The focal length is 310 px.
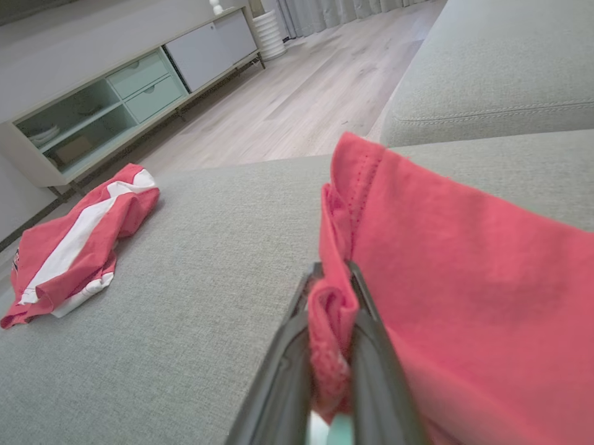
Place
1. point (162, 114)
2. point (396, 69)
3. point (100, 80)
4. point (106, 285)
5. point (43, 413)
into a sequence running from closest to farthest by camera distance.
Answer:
point (43, 413) → point (106, 285) → point (396, 69) → point (100, 80) → point (162, 114)

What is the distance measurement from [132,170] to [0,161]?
76.99 inches

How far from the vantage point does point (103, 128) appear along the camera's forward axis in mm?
2088

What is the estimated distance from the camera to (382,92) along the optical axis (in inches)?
58.71

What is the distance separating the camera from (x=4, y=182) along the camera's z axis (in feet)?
5.901

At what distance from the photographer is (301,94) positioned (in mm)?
1930

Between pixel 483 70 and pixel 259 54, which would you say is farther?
pixel 259 54

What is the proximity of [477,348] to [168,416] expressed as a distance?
0.556 feet

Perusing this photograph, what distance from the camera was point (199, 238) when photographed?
1.001ft

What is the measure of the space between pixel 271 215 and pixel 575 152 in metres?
0.253

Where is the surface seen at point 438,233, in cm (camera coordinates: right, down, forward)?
(6.9, 0.5, 14.2)

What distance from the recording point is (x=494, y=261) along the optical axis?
0.131 meters

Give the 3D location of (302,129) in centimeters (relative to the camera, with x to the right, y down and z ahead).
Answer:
(2.9, -44.2, 150.2)

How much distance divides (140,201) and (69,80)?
7.120 ft

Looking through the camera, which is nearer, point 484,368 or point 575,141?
point 484,368

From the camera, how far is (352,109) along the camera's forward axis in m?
1.468

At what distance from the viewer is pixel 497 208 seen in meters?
0.145

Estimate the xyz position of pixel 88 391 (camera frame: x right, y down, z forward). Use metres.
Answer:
(-0.145, 0.118, 0.213)

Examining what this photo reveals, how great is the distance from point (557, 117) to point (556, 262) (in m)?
0.333

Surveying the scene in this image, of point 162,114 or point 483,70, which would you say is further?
point 162,114

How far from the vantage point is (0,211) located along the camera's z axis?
5.894ft

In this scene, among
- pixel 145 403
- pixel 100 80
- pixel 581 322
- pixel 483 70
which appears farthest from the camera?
pixel 100 80

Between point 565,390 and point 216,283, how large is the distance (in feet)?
0.709
